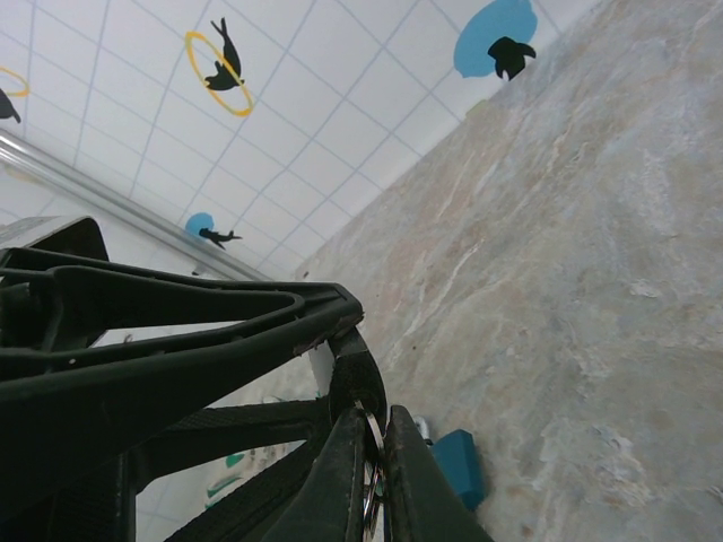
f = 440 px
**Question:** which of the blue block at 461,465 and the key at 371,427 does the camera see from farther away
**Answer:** The blue block.

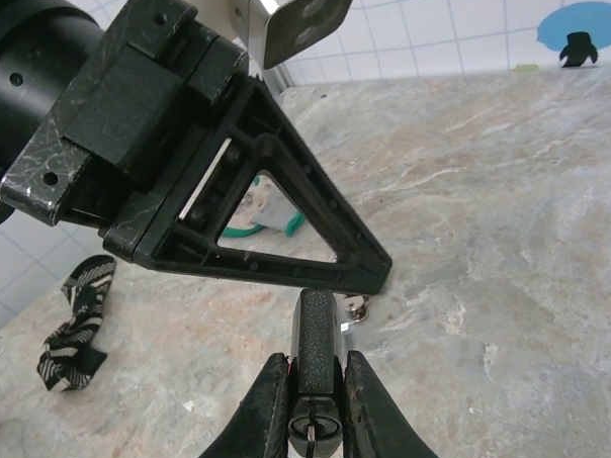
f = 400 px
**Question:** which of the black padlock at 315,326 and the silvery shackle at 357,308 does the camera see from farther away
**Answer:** The silvery shackle.

